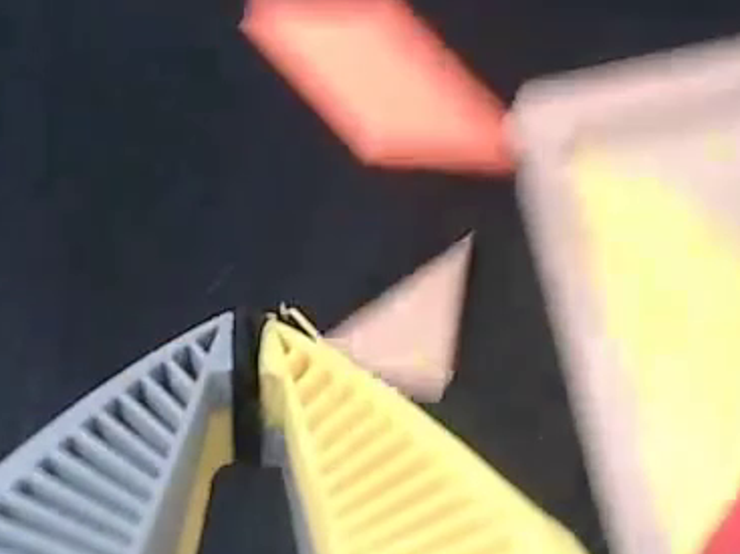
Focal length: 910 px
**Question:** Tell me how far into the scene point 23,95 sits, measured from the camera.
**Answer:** It's roughly 21.4 centimeters from the lens.

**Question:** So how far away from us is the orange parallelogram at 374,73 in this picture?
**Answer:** Roughly 21.1 centimeters.

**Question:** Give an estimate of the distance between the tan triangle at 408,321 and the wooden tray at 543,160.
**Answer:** It's about 4.7 centimeters.

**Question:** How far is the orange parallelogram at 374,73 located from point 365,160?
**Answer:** Estimated: 2.0 centimeters.

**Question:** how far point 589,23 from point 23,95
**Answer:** 13.5 centimeters or so.

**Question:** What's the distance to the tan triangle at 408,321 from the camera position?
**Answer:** Somewhere near 20.7 centimeters.

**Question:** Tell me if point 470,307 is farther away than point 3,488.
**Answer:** yep

